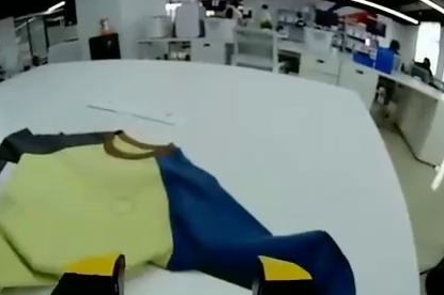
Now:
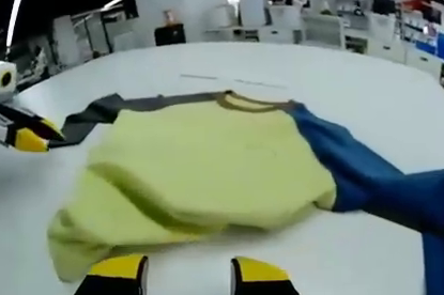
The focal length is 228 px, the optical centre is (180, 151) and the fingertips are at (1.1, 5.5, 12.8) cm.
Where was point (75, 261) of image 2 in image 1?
out of view
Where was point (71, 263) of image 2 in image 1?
out of view
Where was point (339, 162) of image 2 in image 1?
[187, 221]
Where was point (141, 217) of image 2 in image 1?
[20, 265]
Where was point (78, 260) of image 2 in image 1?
out of view
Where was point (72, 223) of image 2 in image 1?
out of view
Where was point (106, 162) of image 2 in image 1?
out of view
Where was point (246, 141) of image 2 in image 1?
[114, 194]
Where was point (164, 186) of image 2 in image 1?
[32, 243]
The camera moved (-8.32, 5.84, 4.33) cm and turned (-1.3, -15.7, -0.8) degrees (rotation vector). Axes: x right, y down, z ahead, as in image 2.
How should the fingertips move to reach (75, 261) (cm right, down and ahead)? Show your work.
In image 1: out of view, so can't triangulate
Depth by eye ≈ 13.8 cm
Right of the camera ≈ -7.6 cm
Down from the camera ≈ 8.0 cm
Offset = (right, down, depth) - fingertips = (-7.6, 8.0, 13.8) - (1.1, 5.5, 12.8) = (-8.7, 2.5, 1.0) cm
Between the fingers? no
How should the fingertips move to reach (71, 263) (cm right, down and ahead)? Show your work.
In image 1: out of view, so can't triangulate
Depth by eye ≈ 13.8 cm
Right of the camera ≈ -8.0 cm
Down from the camera ≈ 8.2 cm
Offset = (right, down, depth) - fingertips = (-8.0, 8.2, 13.8) - (1.1, 5.5, 12.8) = (-9.1, 2.7, 1.0) cm
Between the fingers? no
